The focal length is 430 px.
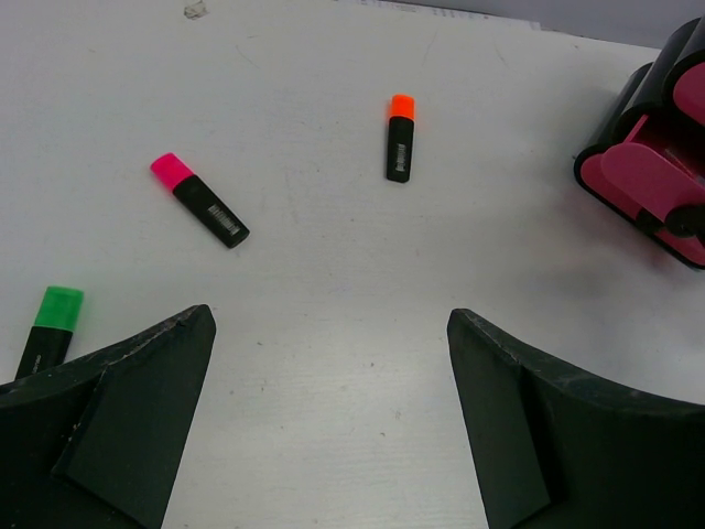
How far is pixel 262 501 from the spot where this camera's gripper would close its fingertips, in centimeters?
22.5

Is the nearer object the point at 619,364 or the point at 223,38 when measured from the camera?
the point at 619,364

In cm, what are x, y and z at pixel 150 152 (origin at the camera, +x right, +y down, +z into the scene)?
(-18.1, -10.8, 40.1)

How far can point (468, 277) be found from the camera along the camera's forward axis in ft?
1.363

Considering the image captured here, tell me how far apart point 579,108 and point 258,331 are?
49.1 cm

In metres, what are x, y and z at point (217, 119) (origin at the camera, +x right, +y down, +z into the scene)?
(-0.127, -0.149, 0.431)

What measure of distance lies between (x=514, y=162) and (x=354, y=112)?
7.47 inches

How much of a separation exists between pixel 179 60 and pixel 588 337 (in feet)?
1.645

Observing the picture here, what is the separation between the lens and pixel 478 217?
0.446m

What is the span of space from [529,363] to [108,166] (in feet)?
1.323

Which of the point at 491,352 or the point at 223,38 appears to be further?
the point at 223,38

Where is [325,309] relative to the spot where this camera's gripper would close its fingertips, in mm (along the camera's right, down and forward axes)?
(-11, 18, 225)

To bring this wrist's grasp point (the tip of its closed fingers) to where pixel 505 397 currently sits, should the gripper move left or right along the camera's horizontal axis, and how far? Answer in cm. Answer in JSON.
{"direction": "right", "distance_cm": 4.2}

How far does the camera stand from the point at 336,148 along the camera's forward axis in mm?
445

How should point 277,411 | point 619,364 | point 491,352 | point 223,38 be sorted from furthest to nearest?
point 223,38
point 619,364
point 277,411
point 491,352

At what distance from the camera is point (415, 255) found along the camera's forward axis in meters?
0.413

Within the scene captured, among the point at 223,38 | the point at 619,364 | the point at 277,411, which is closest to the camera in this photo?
the point at 277,411

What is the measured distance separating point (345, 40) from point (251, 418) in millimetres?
433

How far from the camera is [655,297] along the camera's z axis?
452mm

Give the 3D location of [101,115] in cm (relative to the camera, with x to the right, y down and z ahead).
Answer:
(-23.0, -14.6, 40.7)

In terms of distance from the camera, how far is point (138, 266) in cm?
35.7

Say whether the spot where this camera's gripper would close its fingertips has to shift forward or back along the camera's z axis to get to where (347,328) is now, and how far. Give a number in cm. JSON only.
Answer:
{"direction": "forward", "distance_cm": 22.2}

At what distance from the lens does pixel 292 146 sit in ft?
1.429

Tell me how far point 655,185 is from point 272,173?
35.7 centimetres

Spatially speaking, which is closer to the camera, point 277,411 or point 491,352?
point 491,352

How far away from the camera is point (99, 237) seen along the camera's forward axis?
36.0cm

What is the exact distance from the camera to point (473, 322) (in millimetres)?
125
